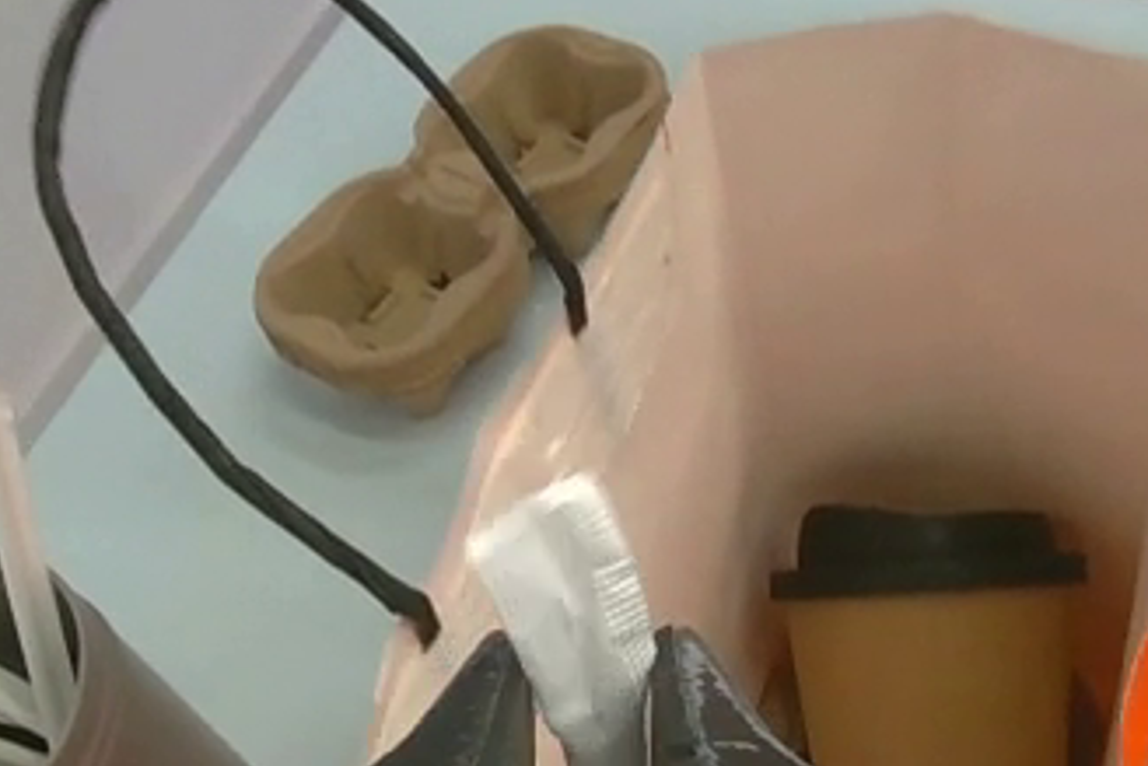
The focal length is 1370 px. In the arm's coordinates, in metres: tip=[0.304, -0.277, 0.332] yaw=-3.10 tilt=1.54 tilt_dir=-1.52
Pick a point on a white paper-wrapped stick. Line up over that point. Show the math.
White paper-wrapped stick: at (575, 617)
Where the gripper would land: (586, 672)
Error right in the picture: about 0.003 m
Error up in the picture: about -0.002 m
Picture right, in the arm's axes = (cos(yaw), sin(yaw)) = (cos(-3.10), sin(-3.10)) = (-0.999, -0.042)
Picture up, in the arm's axes = (-sin(yaw), cos(yaw)) = (0.042, -0.999)
Move = error right * picture right + error up * picture up = 0.003 * (-0.999, -0.042) + (-0.002) * (0.042, -0.999) = (-0.003, 0.002) m
New position = tip + move = (0.304, -0.277) + (-0.003, 0.002) = (0.301, -0.275) m
Distance to move = sqrt((-0.003)^2 + 0.002^2) = 0.004 m
Lined up already (within 0.02 m)? 0.004 < 0.02, so yes
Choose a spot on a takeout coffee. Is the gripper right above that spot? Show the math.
Takeout coffee: at (939, 690)
Where the gripper would land: (586, 672)
Error right in the picture: about 0.045 m
Error up in the picture: about 0.105 m
Picture right, in the arm's axes = (cos(yaw), sin(yaw)) = (cos(-3.10), sin(-3.10)) = (-0.999, -0.042)
Picture up, in the arm's axes = (-sin(yaw), cos(yaw)) = (0.042, -0.999)
Move = error right * picture right + error up * picture up = 0.045 * (-0.999, -0.042) + 0.105 * (0.042, -0.999) = (-0.041, -0.107) m
New position = tip + move = (0.304, -0.277) + (-0.041, -0.107) = (0.263, -0.384) m
Distance to move = sqrt((-0.041)^2 + (-0.107)^2) = 0.115 m
Lined up (within 0.02 m)? 0.115 >= 0.02, so no
